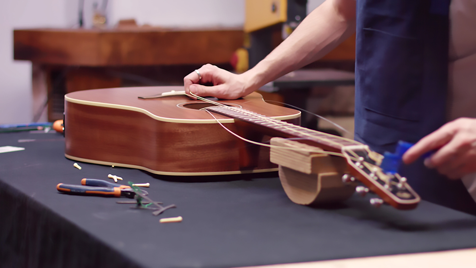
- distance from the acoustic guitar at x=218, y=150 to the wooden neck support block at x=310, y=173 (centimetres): 30
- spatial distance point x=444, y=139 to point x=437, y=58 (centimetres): 43
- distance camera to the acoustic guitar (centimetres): 145
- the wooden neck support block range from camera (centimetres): 120
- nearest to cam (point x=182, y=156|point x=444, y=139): point x=444, y=139
